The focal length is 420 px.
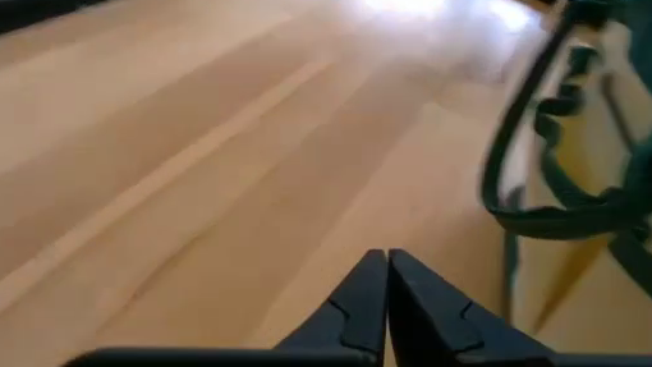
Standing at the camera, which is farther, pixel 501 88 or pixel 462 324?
pixel 501 88

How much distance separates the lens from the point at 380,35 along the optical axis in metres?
0.388

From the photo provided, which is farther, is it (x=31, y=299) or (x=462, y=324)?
(x=31, y=299)

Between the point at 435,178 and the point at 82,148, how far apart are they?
8.18 inches

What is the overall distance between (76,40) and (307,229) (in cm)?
20.9

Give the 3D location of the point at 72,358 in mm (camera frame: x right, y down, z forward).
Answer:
(-96, 66, 158)

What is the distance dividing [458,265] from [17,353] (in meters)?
0.202

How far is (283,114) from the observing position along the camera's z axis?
11.07 inches

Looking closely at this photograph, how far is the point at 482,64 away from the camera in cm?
39.6

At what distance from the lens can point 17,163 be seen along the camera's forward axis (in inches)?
8.32

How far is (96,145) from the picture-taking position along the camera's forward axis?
0.230 metres

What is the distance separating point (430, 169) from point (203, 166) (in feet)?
0.474

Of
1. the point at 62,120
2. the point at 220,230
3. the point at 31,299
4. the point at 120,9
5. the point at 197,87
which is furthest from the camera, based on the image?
the point at 120,9

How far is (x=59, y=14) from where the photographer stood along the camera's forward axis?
0.984ft

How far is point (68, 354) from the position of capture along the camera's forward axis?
0.159 meters

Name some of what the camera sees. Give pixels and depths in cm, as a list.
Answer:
- table (354, 203): 24.0 cm

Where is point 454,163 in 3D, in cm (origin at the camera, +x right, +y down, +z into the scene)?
(9.0, -1.4, 28.6)

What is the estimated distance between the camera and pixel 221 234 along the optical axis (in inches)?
8.20
